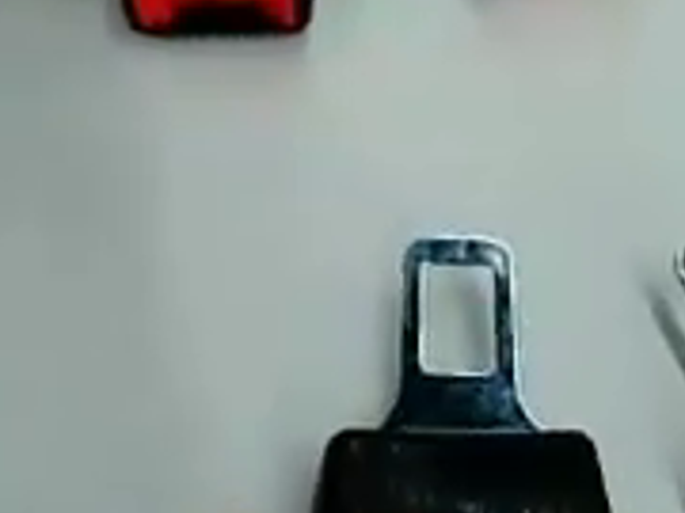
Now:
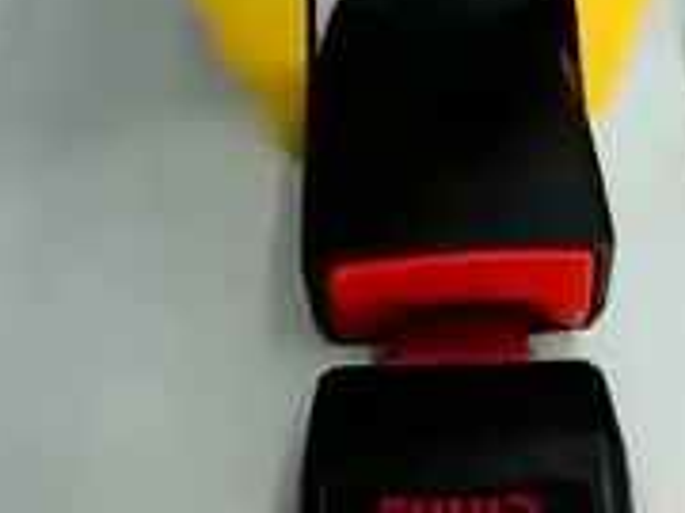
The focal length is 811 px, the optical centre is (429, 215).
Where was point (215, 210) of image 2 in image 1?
[76, 22]
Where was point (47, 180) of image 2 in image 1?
out of view
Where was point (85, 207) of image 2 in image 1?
out of view
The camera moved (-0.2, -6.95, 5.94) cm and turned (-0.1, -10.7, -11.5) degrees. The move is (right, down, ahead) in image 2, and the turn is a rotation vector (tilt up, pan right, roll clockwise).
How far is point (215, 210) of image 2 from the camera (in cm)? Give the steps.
In image 1: (76, 22)
Lens distortion: too large to triangulate
Depth ≈ 16.6 cm
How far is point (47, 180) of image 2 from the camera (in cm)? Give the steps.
In image 1: out of view, so can't triangulate
Depth ≈ 17.1 cm
